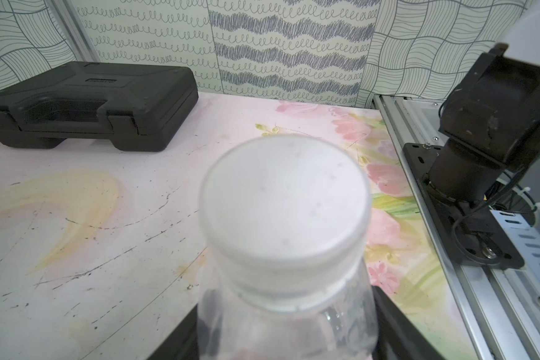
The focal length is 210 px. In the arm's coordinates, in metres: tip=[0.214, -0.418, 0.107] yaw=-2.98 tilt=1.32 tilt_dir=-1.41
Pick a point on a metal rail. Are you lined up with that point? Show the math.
Metal rail: pixel (428, 226)
Where the gripper would land if lowered straight down: (293, 353)
Offset right in the picture ~ 0.162 m
Offset up in the picture ~ 0.115 m
Picture right, in the arm's axes = (cos(yaw), sin(yaw)) = (cos(-2.98), sin(-2.98)) = (-0.987, -0.161)
Picture up, in the arm's axes = (-sin(yaw), cos(yaw)) = (0.161, -0.987)
Move = offset right * picture right + offset up * picture up = 0.162 * (-0.987, -0.161) + 0.115 * (0.161, -0.987) = (-0.141, -0.140) m
New position = tip + move = (0.214, -0.418) + (-0.141, -0.140) = (0.073, -0.558) m
Length of the move = sqrt((-0.141)**2 + (-0.140)**2) = 0.199 m
Lined up (within 0.02 m)? 0.199 >= 0.02, so no
